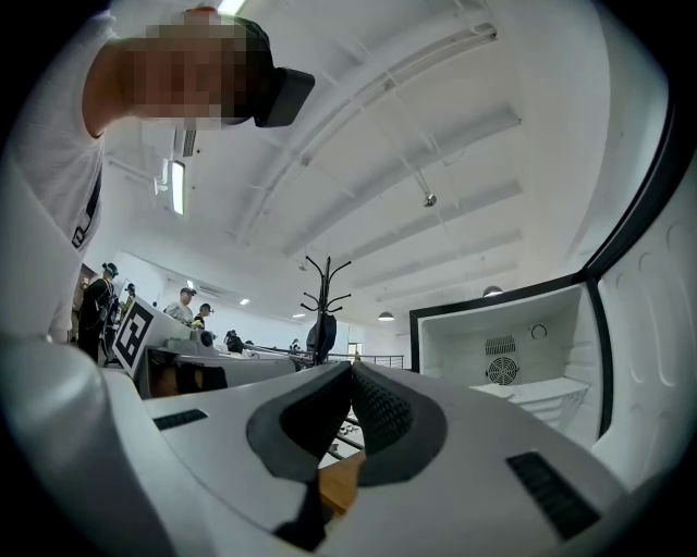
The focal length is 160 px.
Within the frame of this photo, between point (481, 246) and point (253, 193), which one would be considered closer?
point (253, 193)

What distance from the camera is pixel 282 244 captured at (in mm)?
4820

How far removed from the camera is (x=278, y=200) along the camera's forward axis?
3.289 meters

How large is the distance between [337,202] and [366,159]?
123.2 cm

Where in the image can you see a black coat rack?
(326, 294)

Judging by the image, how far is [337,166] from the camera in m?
2.831

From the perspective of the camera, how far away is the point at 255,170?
105.54 inches

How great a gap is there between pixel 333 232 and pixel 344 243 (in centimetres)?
56.6

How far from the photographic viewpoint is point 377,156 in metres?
2.608

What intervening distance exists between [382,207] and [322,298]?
315.8cm

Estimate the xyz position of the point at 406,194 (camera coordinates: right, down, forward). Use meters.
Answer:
(1.267, -1.879, 3.307)

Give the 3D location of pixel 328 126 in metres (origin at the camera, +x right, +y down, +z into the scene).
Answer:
(-0.322, -2.318, 1.965)

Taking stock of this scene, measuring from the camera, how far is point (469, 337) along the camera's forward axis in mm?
493

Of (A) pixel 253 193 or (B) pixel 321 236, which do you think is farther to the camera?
(B) pixel 321 236

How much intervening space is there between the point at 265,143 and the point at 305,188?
48.56 inches

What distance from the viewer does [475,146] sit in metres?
2.047

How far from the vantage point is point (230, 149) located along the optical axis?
2.237 m

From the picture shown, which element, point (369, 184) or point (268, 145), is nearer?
point (268, 145)
